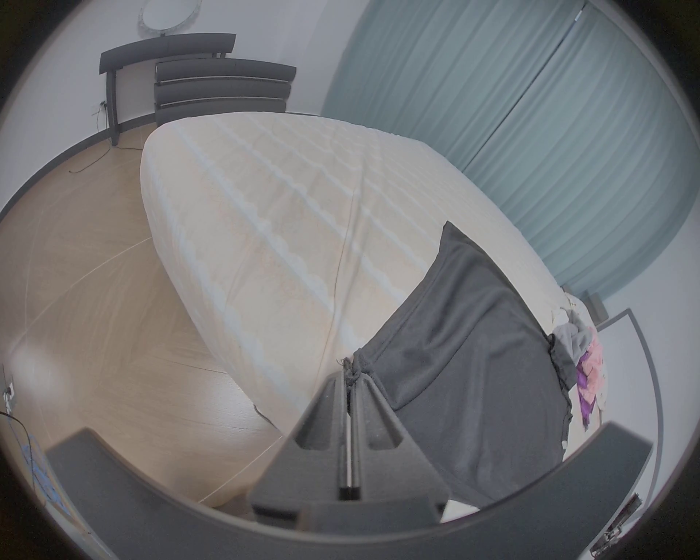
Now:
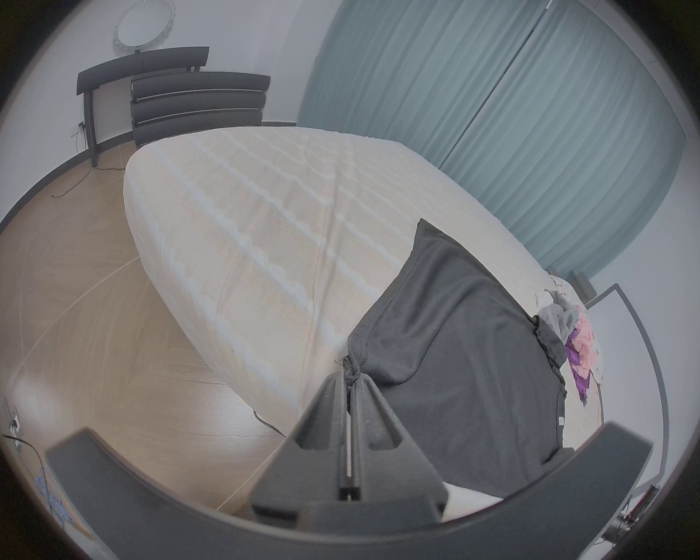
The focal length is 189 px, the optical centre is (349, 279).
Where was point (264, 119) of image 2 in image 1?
[287, 110]
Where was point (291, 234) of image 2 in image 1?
[315, 224]
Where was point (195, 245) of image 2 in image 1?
[209, 227]
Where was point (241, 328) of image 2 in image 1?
[252, 322]
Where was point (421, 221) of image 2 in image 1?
[447, 224]
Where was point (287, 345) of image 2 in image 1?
[302, 346]
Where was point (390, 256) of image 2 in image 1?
[416, 258]
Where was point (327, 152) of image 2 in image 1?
[353, 145]
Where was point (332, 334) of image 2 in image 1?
[353, 338]
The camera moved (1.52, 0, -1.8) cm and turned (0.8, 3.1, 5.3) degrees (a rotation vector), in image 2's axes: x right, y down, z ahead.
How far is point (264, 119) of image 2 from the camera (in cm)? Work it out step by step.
Same point in image 1: (287, 110)
Lens distortion: too large to triangulate
Depth by eye: about 148.0 cm
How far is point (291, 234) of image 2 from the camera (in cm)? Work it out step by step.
Same point in image 1: (315, 224)
Lens distortion: small
With the camera's turn undone = (315, 224) rotated by (-0.8, -3.1, -5.3) degrees = (300, 230)
Parallax in x = 300 - 291 = 9 px, too small to triangulate
Depth by eye: about 22.5 cm
